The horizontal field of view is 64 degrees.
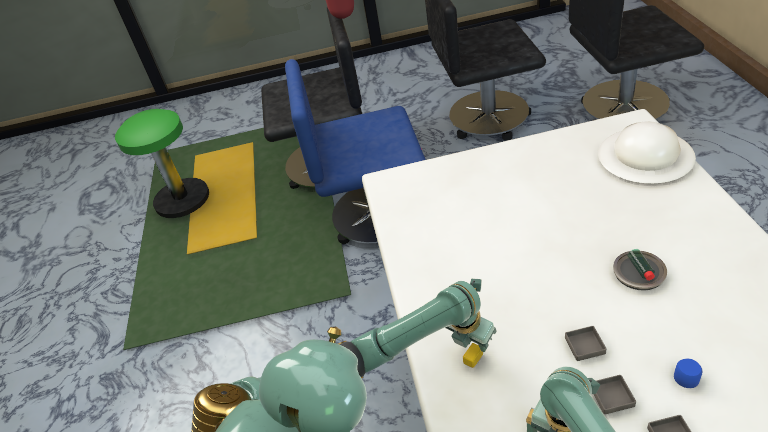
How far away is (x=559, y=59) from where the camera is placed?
386.5cm

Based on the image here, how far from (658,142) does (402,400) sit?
124.3 centimetres

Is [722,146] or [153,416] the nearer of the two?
[153,416]

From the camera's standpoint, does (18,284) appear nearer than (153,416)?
No

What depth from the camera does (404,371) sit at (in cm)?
235.7

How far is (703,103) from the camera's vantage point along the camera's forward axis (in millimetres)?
3309

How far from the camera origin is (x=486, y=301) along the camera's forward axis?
62.78 inches

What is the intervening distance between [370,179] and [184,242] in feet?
4.727

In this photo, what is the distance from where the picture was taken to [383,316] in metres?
2.569

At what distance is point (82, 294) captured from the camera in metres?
2.943

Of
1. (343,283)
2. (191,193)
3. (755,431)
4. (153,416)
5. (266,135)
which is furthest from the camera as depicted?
(191,193)

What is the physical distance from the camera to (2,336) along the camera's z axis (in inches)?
110.92

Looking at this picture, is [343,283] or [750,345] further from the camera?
[343,283]

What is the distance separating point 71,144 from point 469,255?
326.3cm

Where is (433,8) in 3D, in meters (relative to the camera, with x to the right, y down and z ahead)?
(0.242, -1.016, 3.027)

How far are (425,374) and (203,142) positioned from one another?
271.4 cm

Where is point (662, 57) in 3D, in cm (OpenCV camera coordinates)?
(130.7, -74.4, 290.1)

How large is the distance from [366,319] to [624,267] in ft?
4.050

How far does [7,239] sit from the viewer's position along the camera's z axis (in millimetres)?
3353

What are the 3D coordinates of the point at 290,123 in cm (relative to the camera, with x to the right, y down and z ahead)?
(-44.2, -43.7, 292.1)

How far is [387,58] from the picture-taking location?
4.214m

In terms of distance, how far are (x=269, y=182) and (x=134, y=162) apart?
0.971 meters

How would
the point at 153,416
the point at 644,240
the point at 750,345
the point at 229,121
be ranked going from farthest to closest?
the point at 229,121 > the point at 153,416 > the point at 644,240 > the point at 750,345
